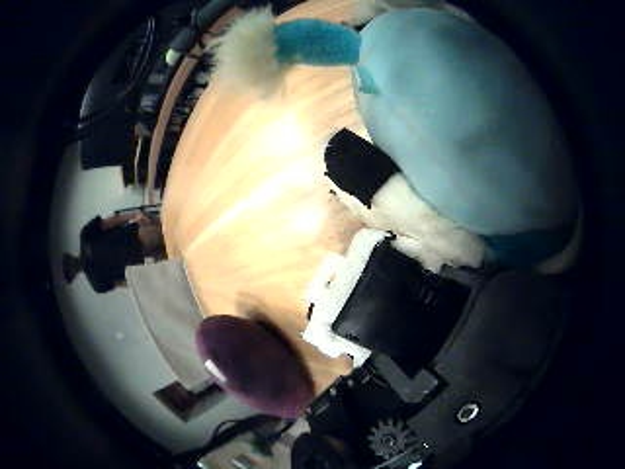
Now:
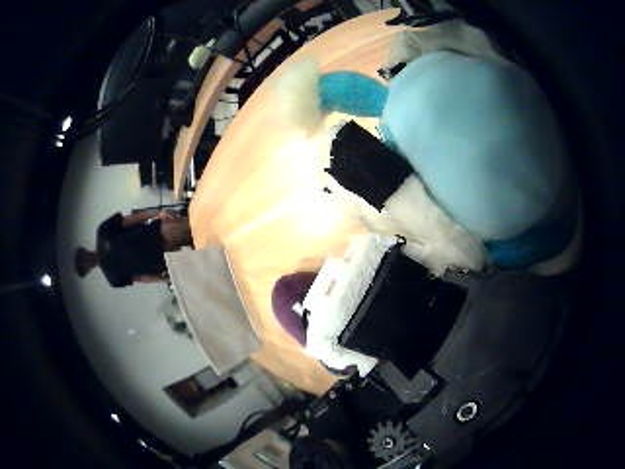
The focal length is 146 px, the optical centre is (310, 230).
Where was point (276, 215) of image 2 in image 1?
[212, 234]
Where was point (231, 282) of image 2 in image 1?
[190, 296]
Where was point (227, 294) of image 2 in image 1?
[186, 308]
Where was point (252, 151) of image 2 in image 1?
[196, 153]
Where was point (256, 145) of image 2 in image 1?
[200, 146]
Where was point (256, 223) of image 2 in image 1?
[200, 239]
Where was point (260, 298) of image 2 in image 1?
hidden
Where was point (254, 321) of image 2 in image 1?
hidden
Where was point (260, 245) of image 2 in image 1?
[206, 264]
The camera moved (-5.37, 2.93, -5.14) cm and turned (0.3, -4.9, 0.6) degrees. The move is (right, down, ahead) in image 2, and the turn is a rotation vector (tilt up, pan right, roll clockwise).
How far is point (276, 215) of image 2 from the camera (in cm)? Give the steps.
Match in image 1: (212, 234)
Lens distortion: too large to triangulate
Depth ≈ 22.2 cm
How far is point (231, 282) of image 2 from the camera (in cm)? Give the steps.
Match in image 1: (190, 296)
Lens distortion: too large to triangulate
Depth ≈ 34.4 cm
